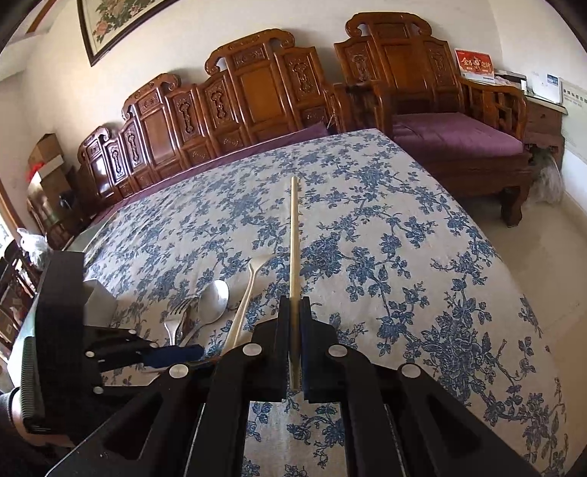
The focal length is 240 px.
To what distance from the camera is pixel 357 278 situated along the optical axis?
22.5 centimetres

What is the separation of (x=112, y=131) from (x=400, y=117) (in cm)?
190.6

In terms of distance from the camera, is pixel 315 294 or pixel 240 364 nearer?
pixel 240 364

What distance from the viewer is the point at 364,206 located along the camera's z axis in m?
0.313

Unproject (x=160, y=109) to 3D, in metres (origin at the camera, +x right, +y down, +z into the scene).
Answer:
(-0.836, -0.820, 1.143)

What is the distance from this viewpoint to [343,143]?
53.0cm

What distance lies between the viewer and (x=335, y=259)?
253 millimetres

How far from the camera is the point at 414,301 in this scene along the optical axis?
18.6 cm

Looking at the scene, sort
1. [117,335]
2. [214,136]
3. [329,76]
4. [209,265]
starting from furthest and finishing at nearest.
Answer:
1. [214,136]
2. [329,76]
3. [209,265]
4. [117,335]

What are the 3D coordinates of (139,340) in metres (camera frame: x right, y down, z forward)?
(-0.142, 0.092, 0.167)

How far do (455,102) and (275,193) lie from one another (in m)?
1.294

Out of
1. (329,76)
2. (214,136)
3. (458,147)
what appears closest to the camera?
(458,147)

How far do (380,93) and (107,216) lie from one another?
172.9cm

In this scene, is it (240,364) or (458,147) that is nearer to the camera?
(240,364)

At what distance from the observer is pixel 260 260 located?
284 millimetres

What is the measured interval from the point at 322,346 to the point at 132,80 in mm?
1836

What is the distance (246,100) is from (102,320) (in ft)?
4.032

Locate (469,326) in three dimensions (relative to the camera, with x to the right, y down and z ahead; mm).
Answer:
(148, 73, 147)

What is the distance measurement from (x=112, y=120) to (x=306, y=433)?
2002 millimetres

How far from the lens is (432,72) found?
892 mm

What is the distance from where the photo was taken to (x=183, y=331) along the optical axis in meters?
0.225

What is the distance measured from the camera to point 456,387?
0.378ft

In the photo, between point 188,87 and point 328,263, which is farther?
point 188,87
